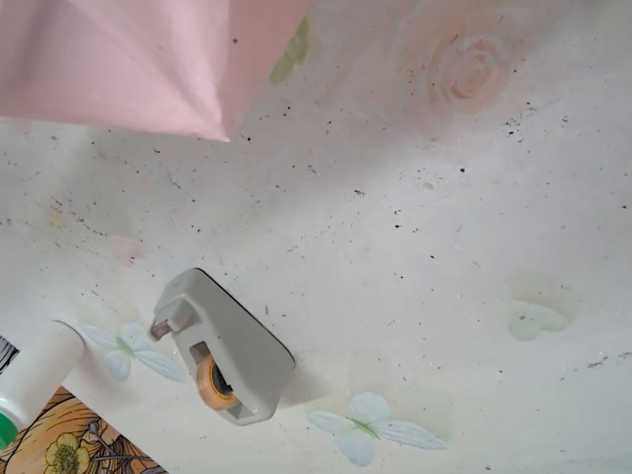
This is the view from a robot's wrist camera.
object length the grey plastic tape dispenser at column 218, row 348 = 117 mm
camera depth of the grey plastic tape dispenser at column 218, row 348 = 345 mm
